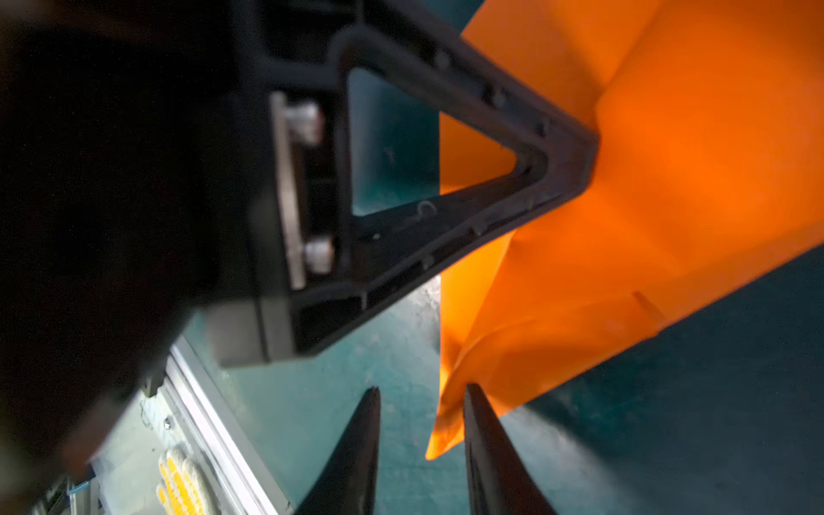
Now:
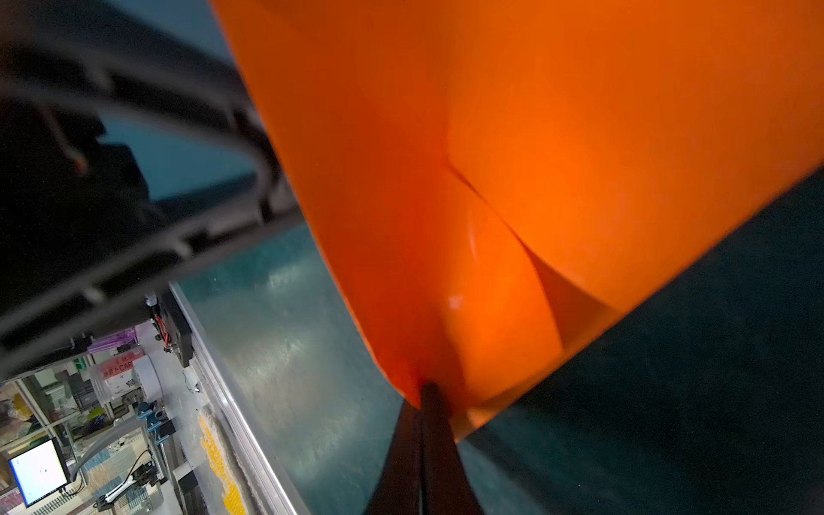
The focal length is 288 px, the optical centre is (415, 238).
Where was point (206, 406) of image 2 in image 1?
[178, 446]
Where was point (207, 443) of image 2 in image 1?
[170, 493]
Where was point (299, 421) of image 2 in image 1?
hidden
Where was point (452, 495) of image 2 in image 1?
on the gripper
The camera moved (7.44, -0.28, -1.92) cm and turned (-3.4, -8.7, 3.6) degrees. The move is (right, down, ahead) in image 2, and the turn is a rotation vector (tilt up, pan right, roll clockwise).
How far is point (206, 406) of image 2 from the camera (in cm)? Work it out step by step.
In image 1: (178, 446)
Lens distortion: small, but non-square pixels can throw off triangulation
Depth ≈ 33.7 cm
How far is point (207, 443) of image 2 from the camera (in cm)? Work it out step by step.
In image 1: (170, 493)
Lens distortion: small, but non-square pixels can throw off triangulation
Depth ≈ 36.2 cm
